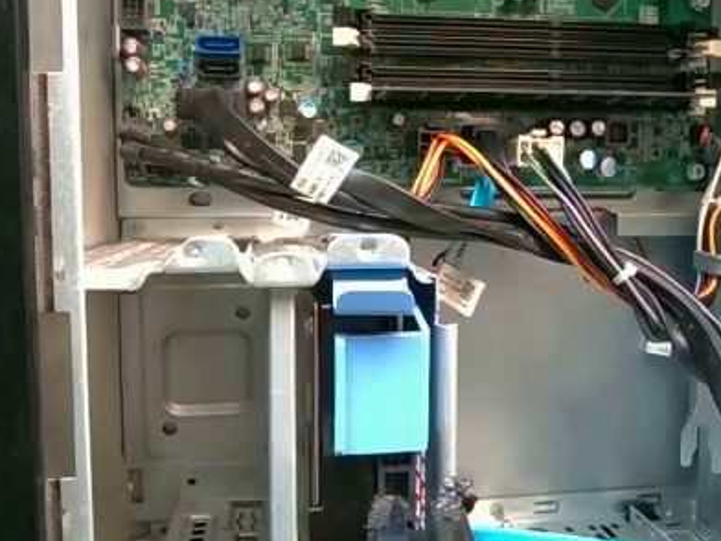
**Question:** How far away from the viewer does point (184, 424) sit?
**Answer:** Its depth is about 12.2 in.

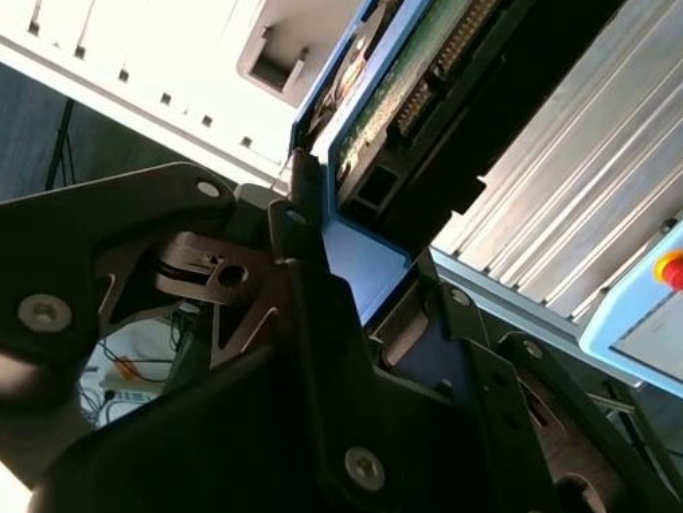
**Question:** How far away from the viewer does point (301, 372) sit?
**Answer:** Its depth is about 3.0 in.

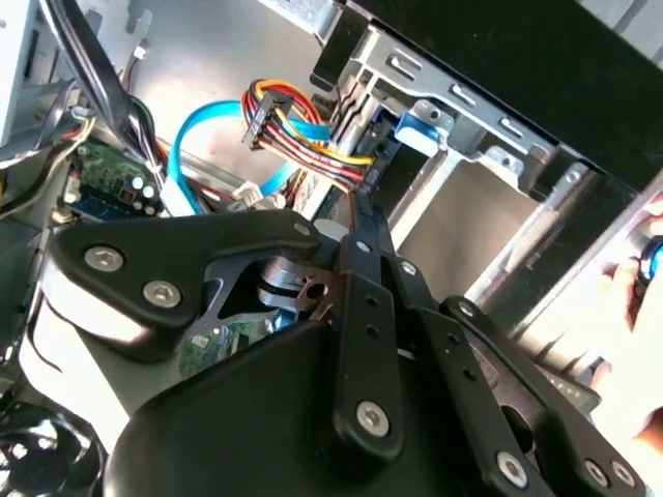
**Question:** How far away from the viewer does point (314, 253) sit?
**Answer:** Its depth is about 4.5 in.

